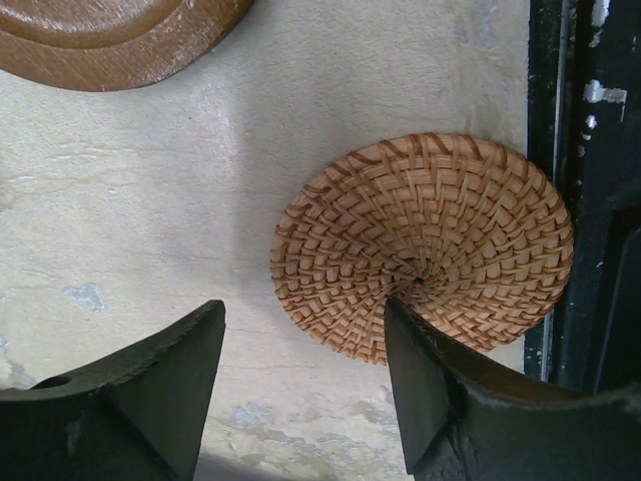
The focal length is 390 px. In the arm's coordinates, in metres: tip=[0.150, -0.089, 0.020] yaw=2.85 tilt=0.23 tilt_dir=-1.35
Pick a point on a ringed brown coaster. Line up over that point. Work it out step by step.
Ringed brown coaster: at (446, 224)
Spot straight below the gripper: (305, 299)
Offset right in the picture ≈ 0.046 m
Offset up in the picture ≈ 0.038 m
Picture right, in the arm's axes = (cos(yaw), sin(yaw)) = (cos(2.85), sin(2.85)) = (-0.958, 0.287)
Picture up, in the arm's axes = (-sin(yaw), cos(yaw)) = (-0.287, -0.958)
Move = offset right · picture right + offset up · picture up = 0.046 · (-0.958, 0.287) + 0.038 · (-0.287, -0.958) = (-0.055, -0.023) m
Target = tip + move = (0.150, -0.089) + (-0.055, -0.023) = (0.095, -0.112) m
Distance to move = √((-0.055)² + (-0.023)²) = 0.060 m
Lined up to begin with (within 0.02 m)? 0.060 ≥ 0.02, so no
